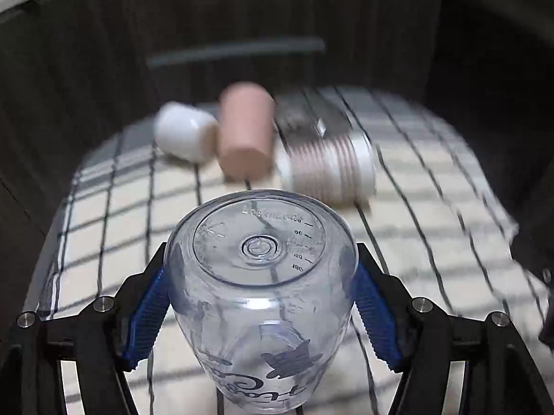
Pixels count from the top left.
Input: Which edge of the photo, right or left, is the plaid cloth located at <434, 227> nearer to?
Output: right
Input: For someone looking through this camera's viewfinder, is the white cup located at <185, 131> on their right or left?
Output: left
